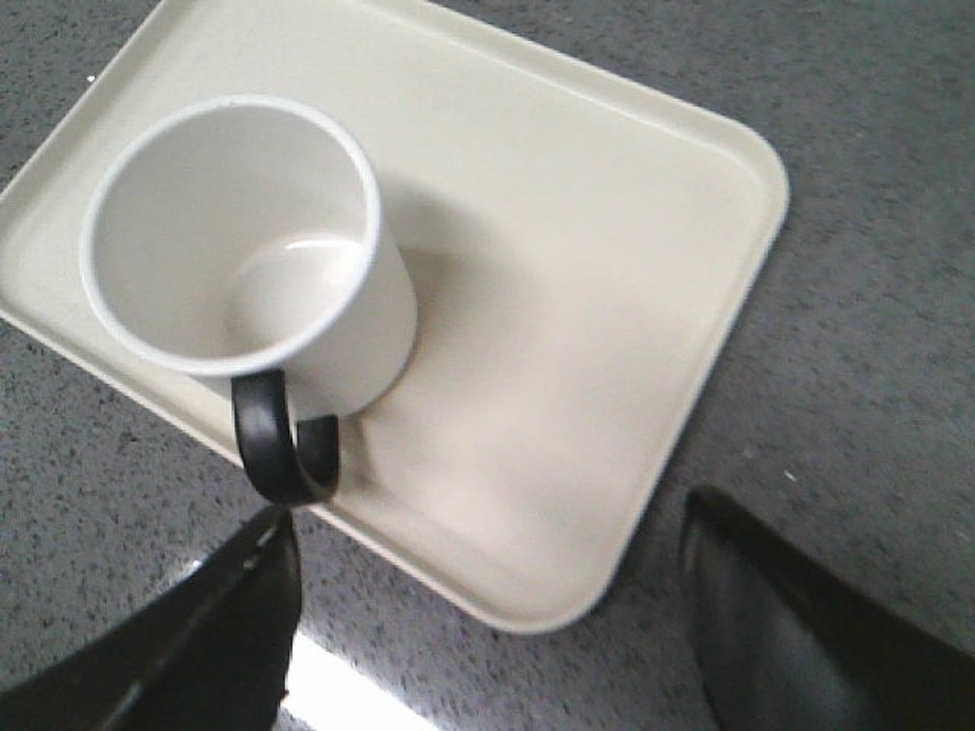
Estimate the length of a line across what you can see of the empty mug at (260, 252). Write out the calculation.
Physical size ≈ 9.5 cm
Edges: (213, 379), (314, 111)
Apparent size = √((314 - 213)² + (379 - 111)²) = 286 px
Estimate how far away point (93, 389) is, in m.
0.317
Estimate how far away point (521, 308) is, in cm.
30.8
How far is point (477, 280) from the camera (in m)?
0.314
